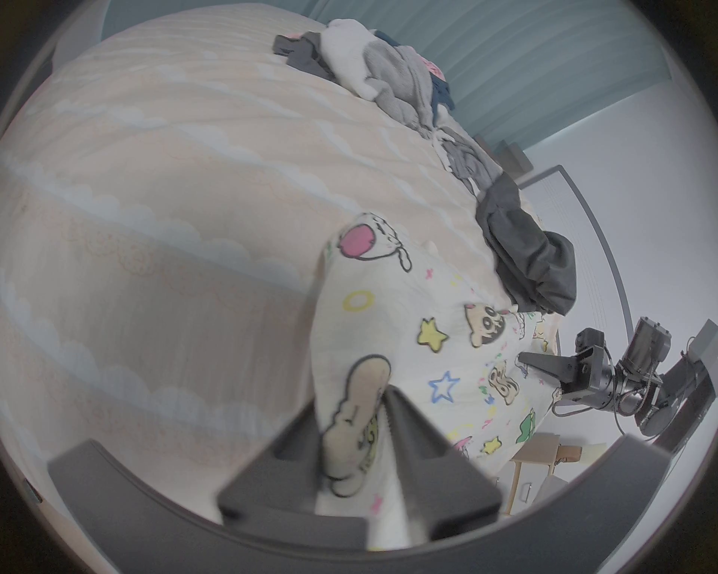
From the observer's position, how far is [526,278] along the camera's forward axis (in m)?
0.275

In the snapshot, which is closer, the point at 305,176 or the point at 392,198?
the point at 305,176

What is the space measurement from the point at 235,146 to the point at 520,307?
47.8 cm

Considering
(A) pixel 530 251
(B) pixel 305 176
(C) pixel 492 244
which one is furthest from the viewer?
(C) pixel 492 244

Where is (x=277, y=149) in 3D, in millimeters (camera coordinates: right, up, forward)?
(-60, 103, 120)

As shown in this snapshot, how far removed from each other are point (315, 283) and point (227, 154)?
106 millimetres

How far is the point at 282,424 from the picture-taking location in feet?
0.266

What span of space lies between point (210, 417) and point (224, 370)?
0.076 feet

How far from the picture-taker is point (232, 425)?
66 mm

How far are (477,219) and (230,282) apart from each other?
0.396 m

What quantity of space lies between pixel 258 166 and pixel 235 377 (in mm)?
127

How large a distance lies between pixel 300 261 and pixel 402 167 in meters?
0.191

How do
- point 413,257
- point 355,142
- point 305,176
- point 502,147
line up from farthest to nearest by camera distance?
point 502,147 > point 355,142 > point 305,176 > point 413,257

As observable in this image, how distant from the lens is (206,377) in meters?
0.067

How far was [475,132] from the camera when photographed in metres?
1.069

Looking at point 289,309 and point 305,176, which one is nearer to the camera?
point 289,309

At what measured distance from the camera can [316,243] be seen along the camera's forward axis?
0.118 metres

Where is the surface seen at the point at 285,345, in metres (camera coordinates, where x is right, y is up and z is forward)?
(-0.036, -0.029, 0.091)

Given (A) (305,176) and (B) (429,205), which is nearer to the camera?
(A) (305,176)

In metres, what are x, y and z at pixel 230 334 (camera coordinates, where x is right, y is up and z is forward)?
(-0.058, -0.022, 0.078)

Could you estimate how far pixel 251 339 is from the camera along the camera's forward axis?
0.083 meters

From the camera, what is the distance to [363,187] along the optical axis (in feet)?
0.524

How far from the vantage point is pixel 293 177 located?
122 mm
